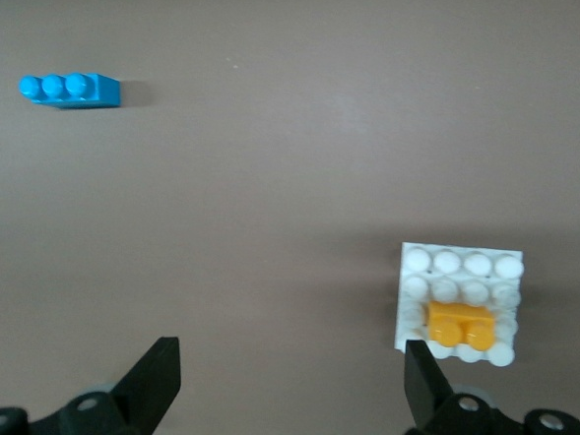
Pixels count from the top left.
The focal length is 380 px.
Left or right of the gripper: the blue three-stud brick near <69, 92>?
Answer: Left
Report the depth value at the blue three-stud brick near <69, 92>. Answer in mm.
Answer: 445 millimetres
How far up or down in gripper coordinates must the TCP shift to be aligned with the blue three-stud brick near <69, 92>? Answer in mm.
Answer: 168 millimetres up
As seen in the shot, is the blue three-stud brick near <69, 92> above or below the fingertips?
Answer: Above
